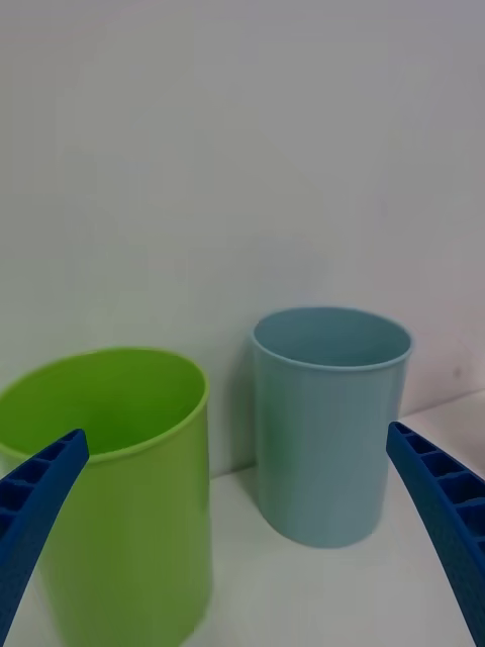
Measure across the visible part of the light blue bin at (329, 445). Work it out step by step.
Physical size ≈ 26.6 cm
Edge pixels: (331, 307), (331, 547)
Size in the image = 547 - 307 = 240 px
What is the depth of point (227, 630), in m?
0.354
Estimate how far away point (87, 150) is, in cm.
34.7
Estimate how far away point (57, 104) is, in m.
0.326
